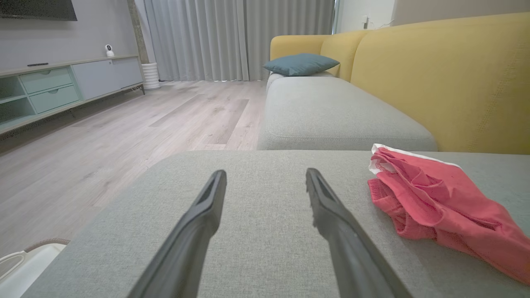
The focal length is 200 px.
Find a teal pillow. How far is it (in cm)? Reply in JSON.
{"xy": [302, 64], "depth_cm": 158.3}
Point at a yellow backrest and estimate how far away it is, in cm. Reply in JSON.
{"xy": [444, 67], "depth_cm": 63.2}
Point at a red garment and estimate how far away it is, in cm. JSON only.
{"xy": [439, 208], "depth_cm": 18.5}
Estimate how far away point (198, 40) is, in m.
3.380
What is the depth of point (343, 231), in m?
0.070
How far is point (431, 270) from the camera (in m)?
0.201
